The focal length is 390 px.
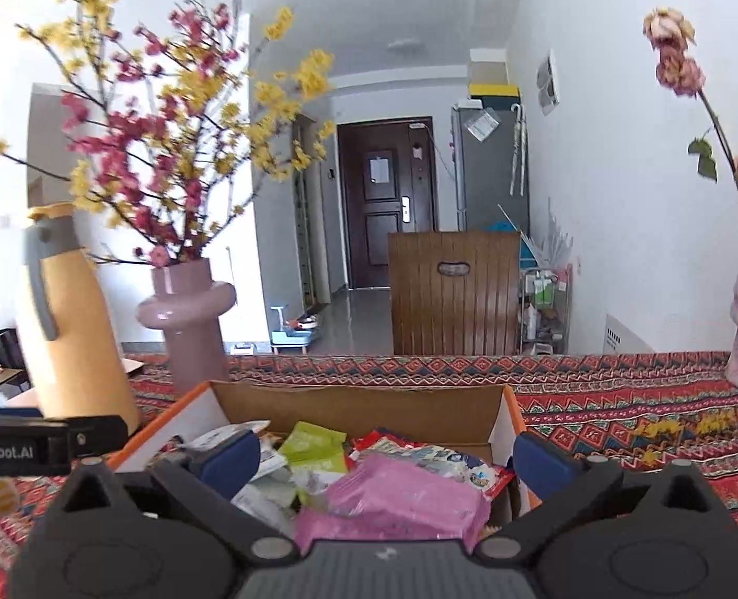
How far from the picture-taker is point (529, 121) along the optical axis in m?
2.521

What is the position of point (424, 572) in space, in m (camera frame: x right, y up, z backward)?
(0.008, -0.040, -0.046)

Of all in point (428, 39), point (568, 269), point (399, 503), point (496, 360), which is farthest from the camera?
point (428, 39)

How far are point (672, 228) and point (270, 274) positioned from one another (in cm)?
269.6

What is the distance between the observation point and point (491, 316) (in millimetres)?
1119

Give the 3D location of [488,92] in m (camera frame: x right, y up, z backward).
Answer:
(0.945, 1.732, -2.771)

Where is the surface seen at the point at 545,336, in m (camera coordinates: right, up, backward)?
(0.959, -0.183, -1.953)

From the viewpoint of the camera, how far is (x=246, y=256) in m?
2.819

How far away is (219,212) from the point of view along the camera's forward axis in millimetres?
2789

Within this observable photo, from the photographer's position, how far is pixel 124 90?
8.371ft

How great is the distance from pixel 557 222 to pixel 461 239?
4.169 feet

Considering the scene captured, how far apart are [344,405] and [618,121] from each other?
4.547 feet

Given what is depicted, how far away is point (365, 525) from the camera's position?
0.682ft

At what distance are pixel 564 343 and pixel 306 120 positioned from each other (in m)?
3.330

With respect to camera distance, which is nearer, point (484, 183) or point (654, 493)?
point (654, 493)

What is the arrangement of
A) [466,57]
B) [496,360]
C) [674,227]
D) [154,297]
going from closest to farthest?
[154,297] < [496,360] < [674,227] < [466,57]

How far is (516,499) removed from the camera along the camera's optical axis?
0.235 metres

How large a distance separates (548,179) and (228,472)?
2.517 m

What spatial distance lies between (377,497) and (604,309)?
1.509 m

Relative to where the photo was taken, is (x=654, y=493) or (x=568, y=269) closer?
(x=654, y=493)

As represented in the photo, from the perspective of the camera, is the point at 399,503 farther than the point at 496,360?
No

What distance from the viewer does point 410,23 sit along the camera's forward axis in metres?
2.837

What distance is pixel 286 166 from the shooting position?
0.637 meters
